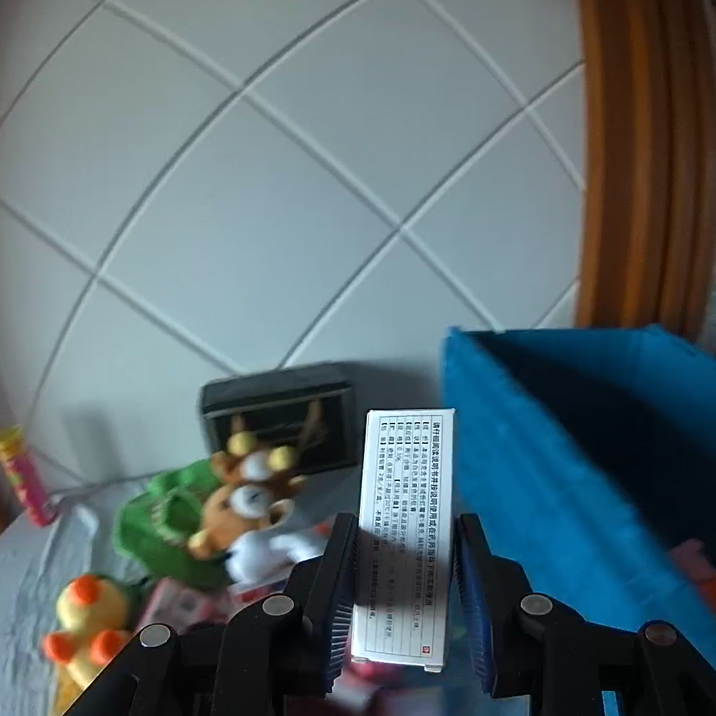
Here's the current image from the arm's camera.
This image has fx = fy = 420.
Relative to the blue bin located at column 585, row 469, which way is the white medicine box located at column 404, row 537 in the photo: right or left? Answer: left
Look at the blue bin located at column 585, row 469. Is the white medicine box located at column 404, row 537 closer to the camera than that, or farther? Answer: closer
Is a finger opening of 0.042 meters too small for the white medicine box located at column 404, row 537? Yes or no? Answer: No.
